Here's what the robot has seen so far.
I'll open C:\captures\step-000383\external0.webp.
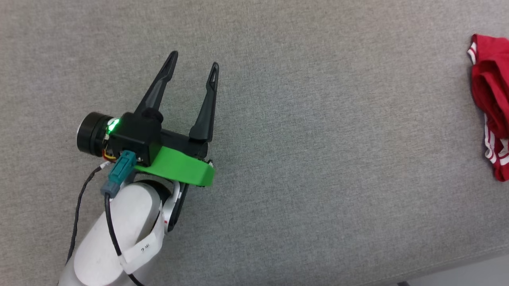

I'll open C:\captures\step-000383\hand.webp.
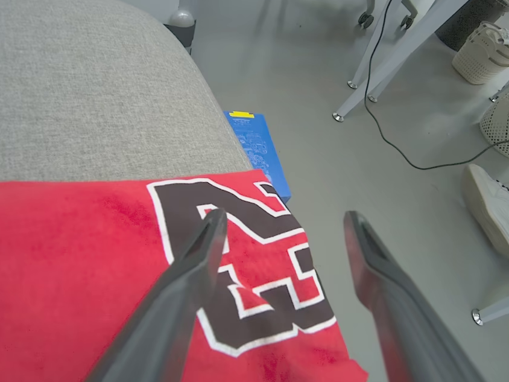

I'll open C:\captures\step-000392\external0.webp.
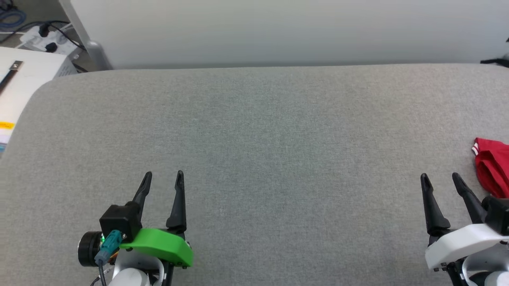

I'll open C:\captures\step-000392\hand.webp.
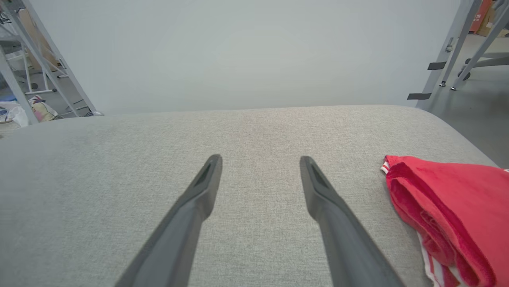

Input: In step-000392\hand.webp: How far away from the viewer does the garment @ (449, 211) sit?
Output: Roughly 16.6cm
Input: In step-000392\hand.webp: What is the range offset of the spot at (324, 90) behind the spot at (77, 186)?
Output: Roughly 32.9cm
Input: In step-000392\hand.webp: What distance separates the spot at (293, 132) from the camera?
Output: Roughly 35.1cm
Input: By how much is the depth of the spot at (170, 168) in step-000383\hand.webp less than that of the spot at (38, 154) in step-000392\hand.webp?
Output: 15.1cm
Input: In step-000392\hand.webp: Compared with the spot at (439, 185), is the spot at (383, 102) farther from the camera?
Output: Yes
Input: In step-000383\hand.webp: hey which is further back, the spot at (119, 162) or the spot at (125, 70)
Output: The spot at (125, 70)
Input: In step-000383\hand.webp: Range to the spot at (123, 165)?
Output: Roughly 20.1cm
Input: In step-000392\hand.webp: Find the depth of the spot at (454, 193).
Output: Roughly 18.7cm
